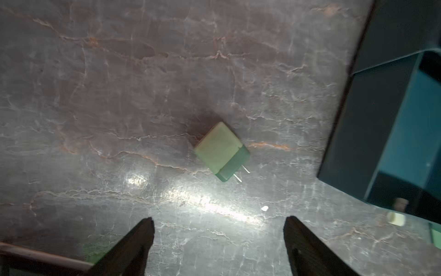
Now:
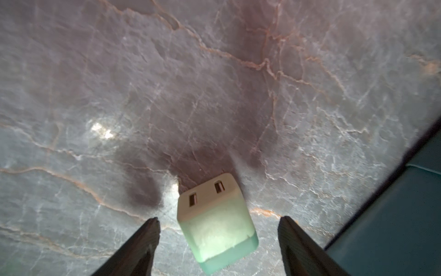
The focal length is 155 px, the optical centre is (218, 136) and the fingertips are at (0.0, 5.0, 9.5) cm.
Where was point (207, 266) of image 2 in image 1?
[222, 175]
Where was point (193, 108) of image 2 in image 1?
[188, 92]
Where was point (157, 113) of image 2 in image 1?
[171, 101]
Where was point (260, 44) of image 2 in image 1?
[212, 45]
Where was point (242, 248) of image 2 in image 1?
[238, 156]
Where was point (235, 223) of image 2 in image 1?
[227, 141]
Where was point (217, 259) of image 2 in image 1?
[225, 168]
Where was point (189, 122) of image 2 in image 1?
[189, 101]
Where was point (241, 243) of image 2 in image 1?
[236, 153]
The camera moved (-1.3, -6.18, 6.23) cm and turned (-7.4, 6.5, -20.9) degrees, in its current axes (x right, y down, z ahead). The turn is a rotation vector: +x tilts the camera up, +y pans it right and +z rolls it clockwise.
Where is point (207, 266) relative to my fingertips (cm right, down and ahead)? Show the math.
Match in image 1: (222, 175)
Lens distortion: small
With the camera's turn undone = (222, 175) rotated by (7.4, -6.5, 20.9) degrees = (194, 151)
Disparity in y = 151 - 266 = -115 px
Pixels from centre = 151 - 136 = 15 px
Depth = (focal length * move down - pixels from centre * move ahead) / disparity = (155 * (-6.18) - 15 * 6.23) / (-115) = (-957.9 - 93.45) / (-115) = -1051.35 / (-115) = 9.1 cm
Right of the camera ≈ -0.6 cm
Down from the camera ≈ 7.2 cm
Offset = (right, down, depth) - fingertips = (-0.6, 7.2, 9.1) - (0.0, 5.0, 9.5) = (-0.6, 2.2, -0.4) cm
If I closed now, would that point be between the fingertips? maybe
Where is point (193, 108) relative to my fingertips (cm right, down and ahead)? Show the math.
Match in image 1: (188, 92)
Lens distortion: small
With the camera's turn undone = (188, 92) rotated by (7.4, -6.5, 20.9) degrees = (191, 57)
Disparity in y = 57 - 108 = -51 px
Pixels from centre = 57 - 136 = -79 px
Depth = (focal length * move down - pixels from centre * move ahead) / disparity = (155 * (-6.18) - (-79) * 6.23) / (-51) = (-957.9 - (-492.17)) / (-51) = -465.73 / (-51) = 9.1 cm
Right of the camera = (x - centre x) * depth / focal length = (193 - 218) * 9.1 / 155 = -1.5 cm
Down from the camera = (y - centre y) * depth / focal length = (108 - 136) * 9.1 / 155 = -1.6 cm
Offset = (right, down, depth) - fingertips = (-1.5, -1.6, 9.1) - (0.0, 5.0, 9.5) = (-1.5, -6.6, -0.4) cm
If I closed now, would that point be between the fingertips? no
